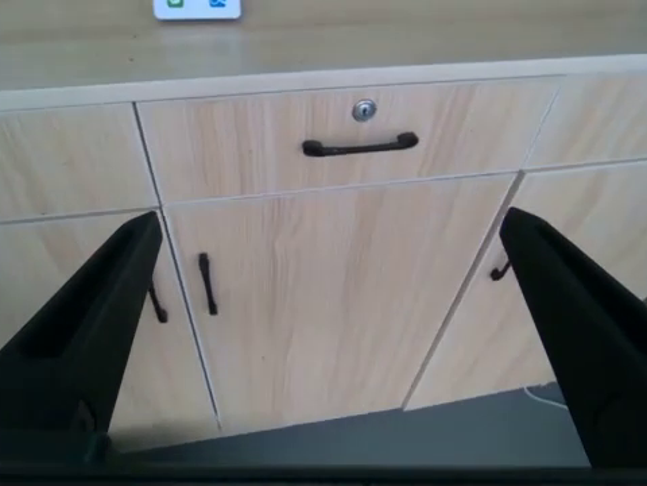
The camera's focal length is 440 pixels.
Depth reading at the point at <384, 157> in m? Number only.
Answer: 0.525
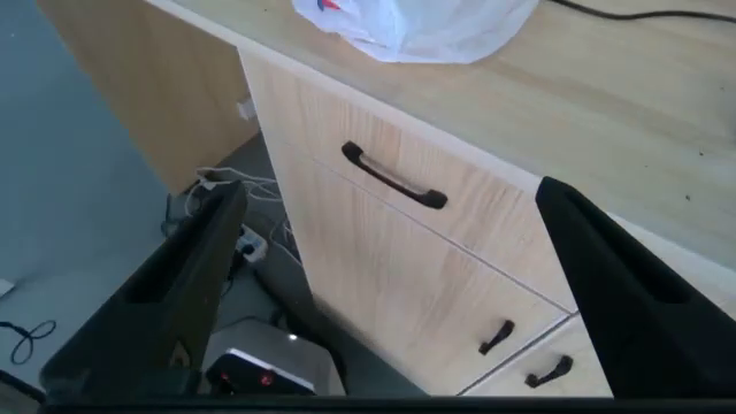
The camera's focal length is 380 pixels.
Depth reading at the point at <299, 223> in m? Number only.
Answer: 0.765
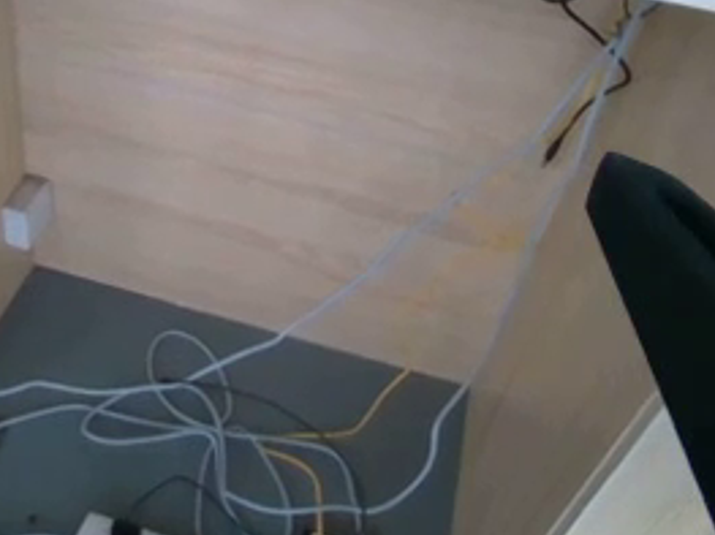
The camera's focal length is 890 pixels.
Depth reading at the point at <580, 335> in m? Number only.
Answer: 0.905
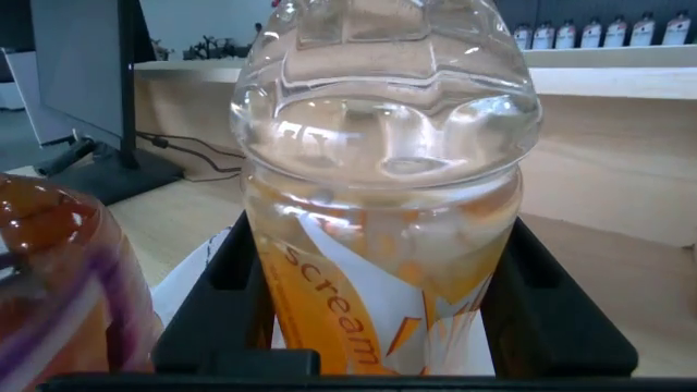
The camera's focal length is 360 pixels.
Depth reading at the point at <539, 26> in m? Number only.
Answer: 1.632
